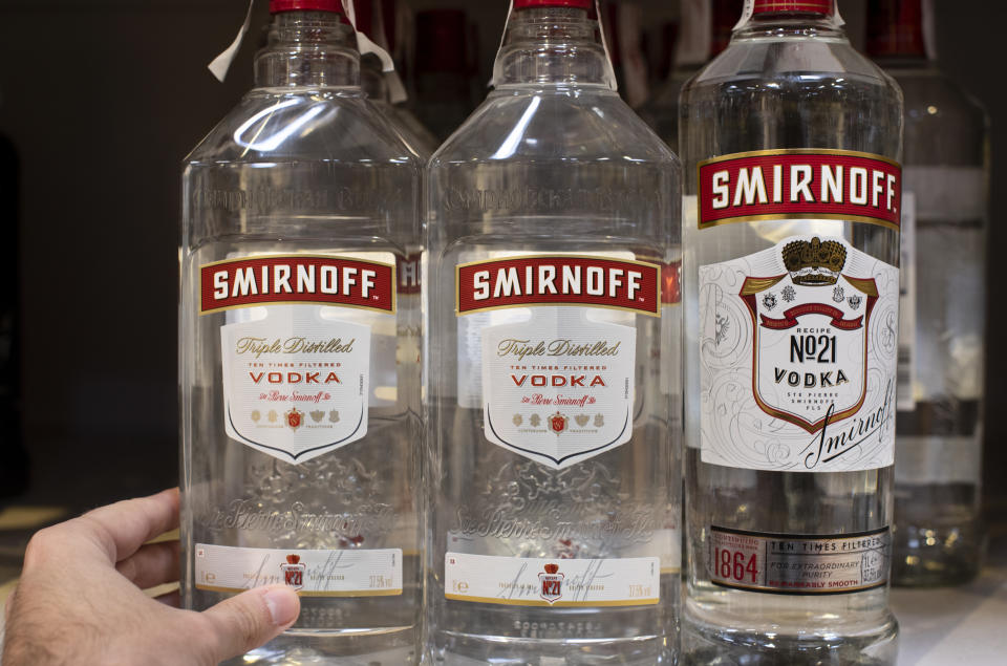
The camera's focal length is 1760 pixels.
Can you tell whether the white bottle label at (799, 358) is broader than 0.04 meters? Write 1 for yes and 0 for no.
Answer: 1
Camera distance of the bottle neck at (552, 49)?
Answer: roughly 0.699 meters
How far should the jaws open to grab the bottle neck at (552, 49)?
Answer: roughly 0.041 meters
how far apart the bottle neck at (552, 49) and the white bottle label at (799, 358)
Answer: roughly 0.156 meters
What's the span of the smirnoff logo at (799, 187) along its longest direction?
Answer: roughly 0.079 meters
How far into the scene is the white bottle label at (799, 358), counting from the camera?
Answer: roughly 0.679 meters
